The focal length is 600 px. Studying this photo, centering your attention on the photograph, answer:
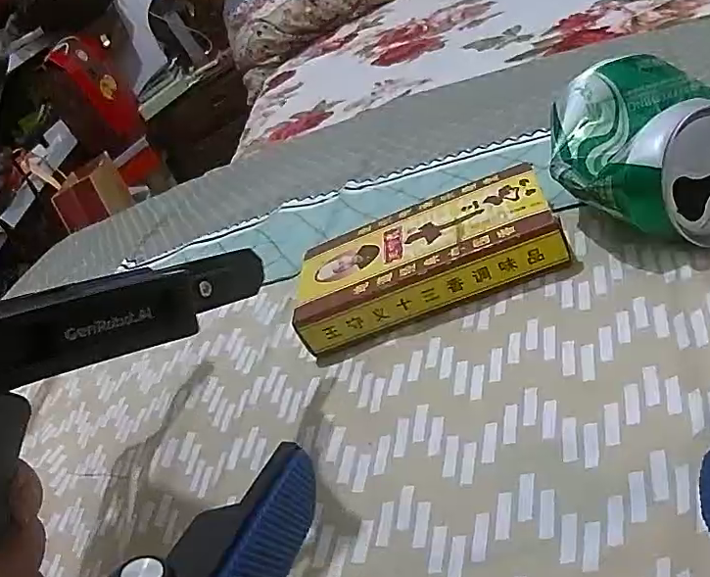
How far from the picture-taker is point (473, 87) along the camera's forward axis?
467mm

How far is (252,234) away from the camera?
41.8 centimetres

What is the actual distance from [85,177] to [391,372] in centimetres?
162.3

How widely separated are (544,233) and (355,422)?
10.7 cm

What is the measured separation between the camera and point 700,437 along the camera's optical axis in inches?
6.02

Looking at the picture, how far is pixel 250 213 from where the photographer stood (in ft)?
1.519

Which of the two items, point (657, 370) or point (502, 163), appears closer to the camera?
point (657, 370)

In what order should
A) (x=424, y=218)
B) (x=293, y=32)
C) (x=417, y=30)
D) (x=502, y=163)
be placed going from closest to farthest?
(x=424, y=218) → (x=502, y=163) → (x=417, y=30) → (x=293, y=32)

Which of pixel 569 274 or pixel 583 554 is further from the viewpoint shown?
pixel 569 274

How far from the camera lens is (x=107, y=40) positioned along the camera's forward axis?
2073 millimetres

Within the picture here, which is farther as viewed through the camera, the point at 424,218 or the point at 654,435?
the point at 424,218

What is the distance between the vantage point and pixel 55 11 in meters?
1.795

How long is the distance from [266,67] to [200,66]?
755mm

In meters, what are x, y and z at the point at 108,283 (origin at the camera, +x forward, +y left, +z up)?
(0.178, 0.078, 0.002)

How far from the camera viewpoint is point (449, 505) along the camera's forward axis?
18.6 cm

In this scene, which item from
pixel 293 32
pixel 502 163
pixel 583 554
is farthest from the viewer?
pixel 293 32

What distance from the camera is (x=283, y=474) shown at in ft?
0.353

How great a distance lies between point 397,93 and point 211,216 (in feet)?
1.111

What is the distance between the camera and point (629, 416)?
6.79 inches

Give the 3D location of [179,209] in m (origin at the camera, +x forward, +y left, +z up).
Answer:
(0.575, 0.175, 0.076)

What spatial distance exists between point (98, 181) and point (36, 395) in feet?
4.517

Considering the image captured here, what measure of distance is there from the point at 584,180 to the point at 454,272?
65mm

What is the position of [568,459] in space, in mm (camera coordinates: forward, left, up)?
(174, -65, -54)
